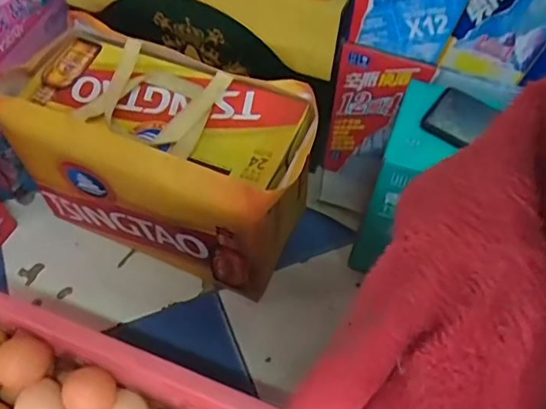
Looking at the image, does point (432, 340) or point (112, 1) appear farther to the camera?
point (112, 1)

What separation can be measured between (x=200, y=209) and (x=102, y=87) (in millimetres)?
236

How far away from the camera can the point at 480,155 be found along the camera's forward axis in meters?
0.205

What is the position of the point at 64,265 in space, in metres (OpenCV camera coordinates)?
(-0.321, 0.094, 0.813)

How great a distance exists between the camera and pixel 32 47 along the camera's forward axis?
854mm

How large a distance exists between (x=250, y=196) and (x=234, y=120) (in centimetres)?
14.0

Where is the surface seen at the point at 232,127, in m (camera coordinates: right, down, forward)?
(-0.052, -0.100, 0.684)

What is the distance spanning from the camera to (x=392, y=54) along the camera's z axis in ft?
2.250

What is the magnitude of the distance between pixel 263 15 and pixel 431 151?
0.281 metres

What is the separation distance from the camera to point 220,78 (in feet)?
2.251

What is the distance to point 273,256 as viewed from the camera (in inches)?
28.75

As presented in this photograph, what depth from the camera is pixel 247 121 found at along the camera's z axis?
2.222ft

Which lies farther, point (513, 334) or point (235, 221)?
point (235, 221)

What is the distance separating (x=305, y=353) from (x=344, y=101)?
14.46 inches

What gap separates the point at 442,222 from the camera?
0.648 feet

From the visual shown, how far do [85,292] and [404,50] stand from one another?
567mm

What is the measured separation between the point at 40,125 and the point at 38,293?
11.34 inches

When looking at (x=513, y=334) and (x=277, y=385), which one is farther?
(x=277, y=385)

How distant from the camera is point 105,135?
633mm

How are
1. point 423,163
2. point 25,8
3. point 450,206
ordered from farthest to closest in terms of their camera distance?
point 25,8
point 423,163
point 450,206

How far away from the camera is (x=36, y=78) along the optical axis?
0.704 m

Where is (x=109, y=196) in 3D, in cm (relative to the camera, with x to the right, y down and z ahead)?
(-21.7, -1.1, 69.8)

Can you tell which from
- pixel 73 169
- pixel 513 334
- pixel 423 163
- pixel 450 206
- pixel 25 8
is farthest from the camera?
pixel 25 8
